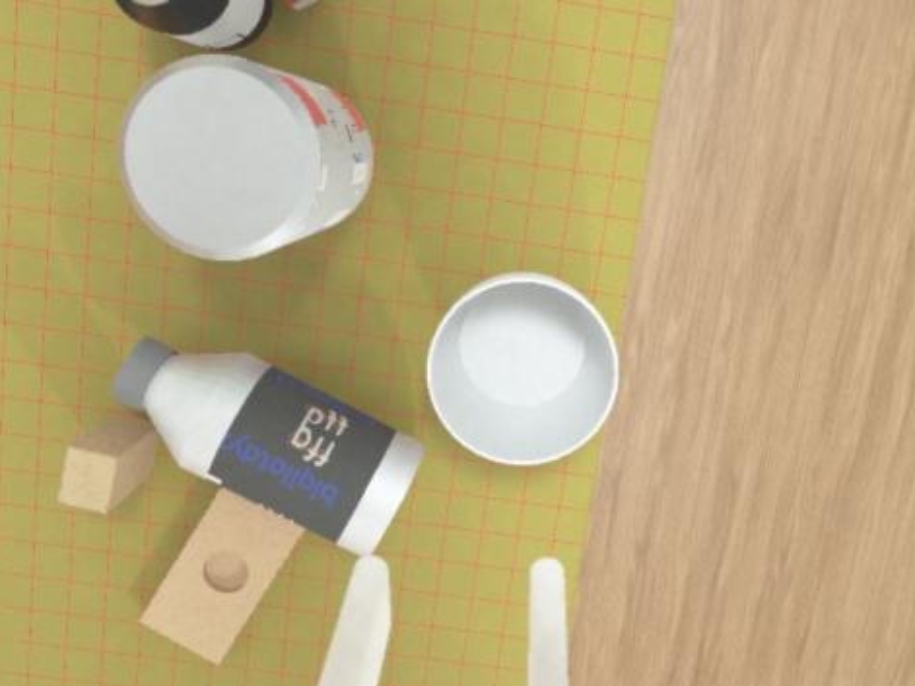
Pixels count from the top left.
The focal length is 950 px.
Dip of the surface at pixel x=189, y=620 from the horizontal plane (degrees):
0
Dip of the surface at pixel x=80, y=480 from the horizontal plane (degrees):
0
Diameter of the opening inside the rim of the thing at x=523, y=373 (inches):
3
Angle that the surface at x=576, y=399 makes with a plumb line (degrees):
15
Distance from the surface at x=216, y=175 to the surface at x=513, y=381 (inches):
7
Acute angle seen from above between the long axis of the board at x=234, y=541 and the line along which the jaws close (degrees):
58
